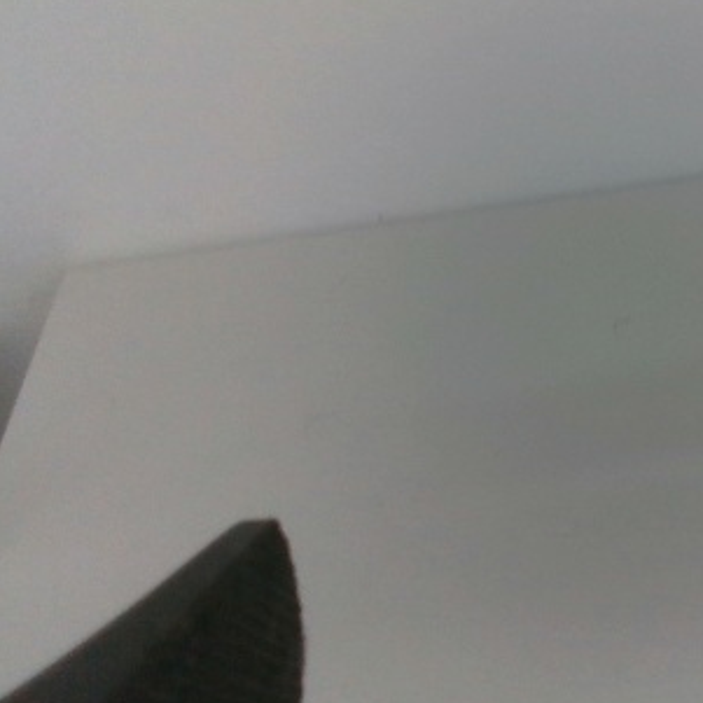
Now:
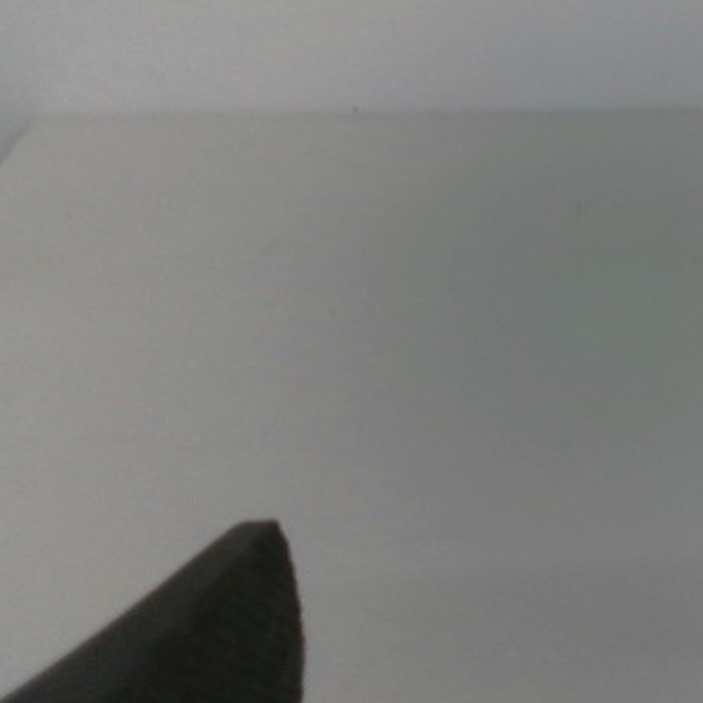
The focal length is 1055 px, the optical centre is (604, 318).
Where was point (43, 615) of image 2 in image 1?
out of view
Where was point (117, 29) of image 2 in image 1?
[135, 174]
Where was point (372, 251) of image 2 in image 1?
[417, 416]
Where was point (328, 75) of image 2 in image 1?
[352, 189]
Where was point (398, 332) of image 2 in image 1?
[452, 530]
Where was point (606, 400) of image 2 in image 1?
[666, 608]
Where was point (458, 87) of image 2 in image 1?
[485, 182]
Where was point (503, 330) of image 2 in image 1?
[556, 516]
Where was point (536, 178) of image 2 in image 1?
[574, 291]
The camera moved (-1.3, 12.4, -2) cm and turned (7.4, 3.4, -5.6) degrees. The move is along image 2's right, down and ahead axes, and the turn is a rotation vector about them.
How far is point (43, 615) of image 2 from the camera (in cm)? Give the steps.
In image 1: out of view, so can't triangulate
Depth by eye ≈ 29.6 cm
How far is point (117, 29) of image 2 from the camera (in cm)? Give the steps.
In image 1: (135, 174)
Lens distortion: small
Corrected for the turn = (135, 174) rotated by (-7.4, -3.4, 5.6) degrees = (74, 260)
Shift in y = 260 − 29 = 231 px
Pixels from centre = 260 − 318 = -58 px
Depth = (focal length × move down − pixels from centre × move ahead) ÷ shift = (1055 × 12.4 − (-58) × (-2)) ÷ 231 = (13082 − 116) ÷ 231 = 12966 ÷ 231 = 56.1 cm
